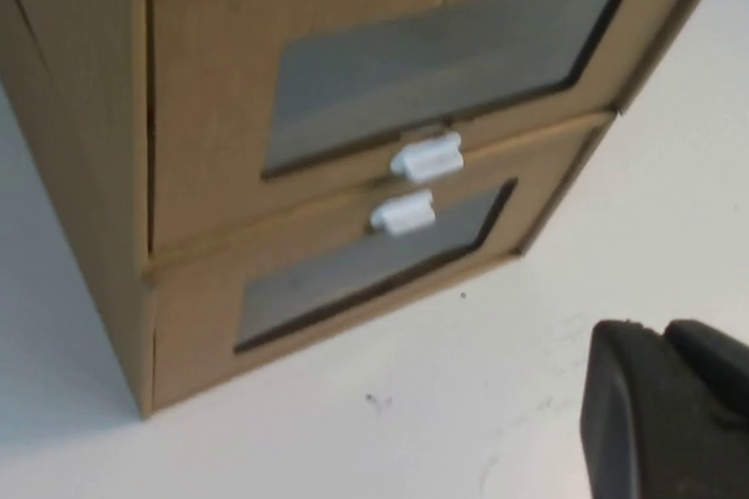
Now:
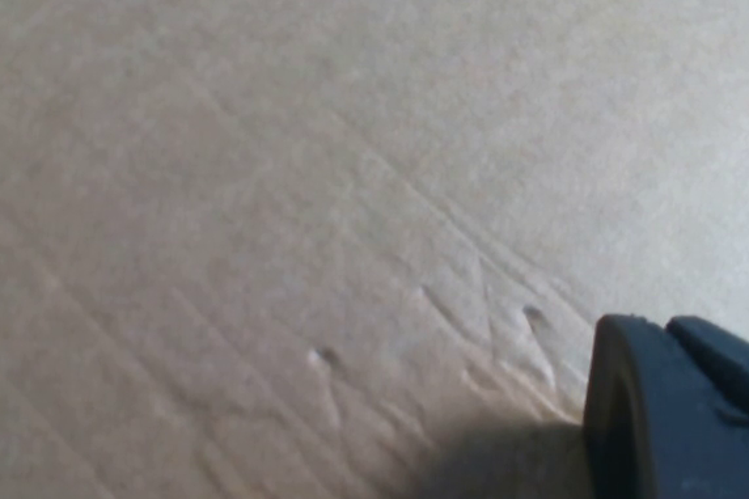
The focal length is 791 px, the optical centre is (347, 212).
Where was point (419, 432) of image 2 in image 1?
out of view
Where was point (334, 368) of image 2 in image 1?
out of view
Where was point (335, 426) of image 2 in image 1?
out of view
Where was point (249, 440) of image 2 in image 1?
out of view
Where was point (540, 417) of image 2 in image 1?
out of view
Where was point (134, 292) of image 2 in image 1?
out of view
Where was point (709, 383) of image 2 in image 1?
on the gripper
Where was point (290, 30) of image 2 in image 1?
out of view
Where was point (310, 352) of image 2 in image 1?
out of view
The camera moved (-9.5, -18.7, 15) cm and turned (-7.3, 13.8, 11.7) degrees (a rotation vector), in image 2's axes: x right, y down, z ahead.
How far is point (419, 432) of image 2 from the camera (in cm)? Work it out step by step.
Match in image 1: out of view, so can't triangulate
Estimated depth ≈ 11.5 cm
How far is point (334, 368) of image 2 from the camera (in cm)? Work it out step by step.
Match in image 1: out of view, so can't triangulate
Estimated depth ≈ 11.7 cm
